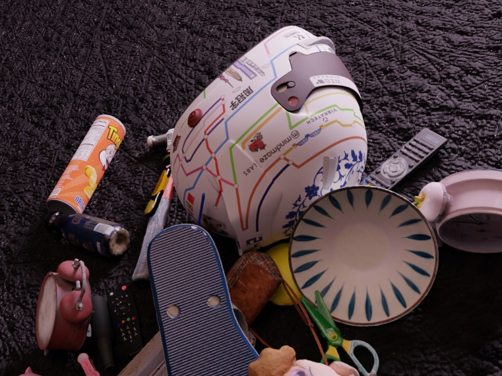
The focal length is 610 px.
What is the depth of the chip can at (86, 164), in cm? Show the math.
Edges: (114, 117), (61, 212)
True size across the line of sight ≈ 19.7 cm
Size in the image = √((114 - 61)² + (212 - 117)²) = 109 px
Distance = focal length × true size / size in the image = 610 × 19.7 / 109 = 110.2 cm
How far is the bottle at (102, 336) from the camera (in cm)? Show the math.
Edges: (99, 295), (106, 370)
True size across the line of sight ≈ 10.8 cm
Size in the image = √((106 - 99)² + (370 - 295)²) = 75 px
Distance = focal length × true size / size in the image = 610 × 10.8 / 75 = 87.8 cm
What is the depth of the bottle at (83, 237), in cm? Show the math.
Edges: (46, 221), (129, 244)
True size across the line of sight ≈ 14.2 cm
Size in the image = √((129 - 46)² + (244 - 221)²) = 86 px
Distance = focal length × true size / size in the image = 610 × 14.2 / 86 = 100.7 cm
